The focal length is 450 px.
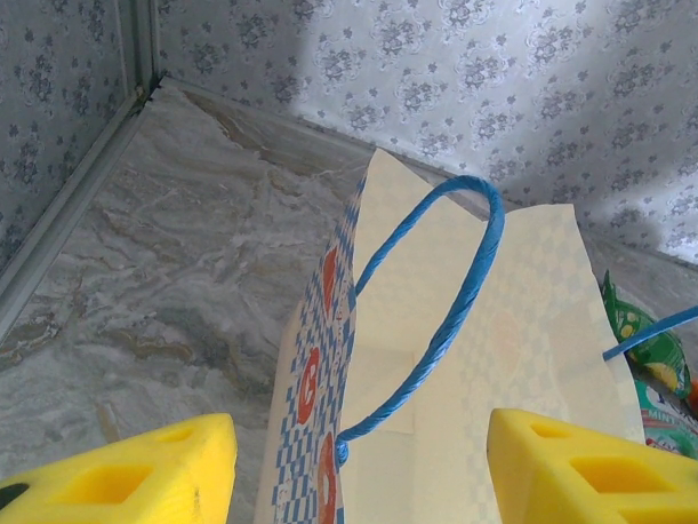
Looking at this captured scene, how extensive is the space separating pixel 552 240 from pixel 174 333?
35.5 centimetres

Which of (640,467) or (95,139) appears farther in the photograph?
(95,139)

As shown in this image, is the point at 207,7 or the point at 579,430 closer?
the point at 579,430

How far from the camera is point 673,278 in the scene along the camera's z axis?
744 mm

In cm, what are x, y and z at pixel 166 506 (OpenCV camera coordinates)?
(-2.6, 3.4, 6.2)

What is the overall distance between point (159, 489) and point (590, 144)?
70.8 cm

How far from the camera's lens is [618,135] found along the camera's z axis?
613mm

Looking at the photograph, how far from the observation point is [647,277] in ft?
2.376

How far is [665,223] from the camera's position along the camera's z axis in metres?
0.727

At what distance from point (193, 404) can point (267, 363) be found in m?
0.081

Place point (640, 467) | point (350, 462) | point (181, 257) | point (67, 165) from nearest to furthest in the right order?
point (640, 467)
point (350, 462)
point (181, 257)
point (67, 165)

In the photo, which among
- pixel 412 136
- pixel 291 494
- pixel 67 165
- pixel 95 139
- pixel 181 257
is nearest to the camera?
pixel 291 494

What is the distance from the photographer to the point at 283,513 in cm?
27.3

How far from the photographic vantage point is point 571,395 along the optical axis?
26.3cm

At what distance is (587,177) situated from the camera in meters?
0.679

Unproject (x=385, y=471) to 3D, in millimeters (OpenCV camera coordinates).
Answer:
(36, 207, 439)

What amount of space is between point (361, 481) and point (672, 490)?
1.352 feet

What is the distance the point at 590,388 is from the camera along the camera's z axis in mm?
250

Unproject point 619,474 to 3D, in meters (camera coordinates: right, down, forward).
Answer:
(0.042, 0.033, 0.069)

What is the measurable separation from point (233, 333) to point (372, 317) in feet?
0.479

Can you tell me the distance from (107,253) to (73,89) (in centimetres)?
19.7

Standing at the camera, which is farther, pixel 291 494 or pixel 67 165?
pixel 67 165

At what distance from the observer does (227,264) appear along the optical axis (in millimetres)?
503
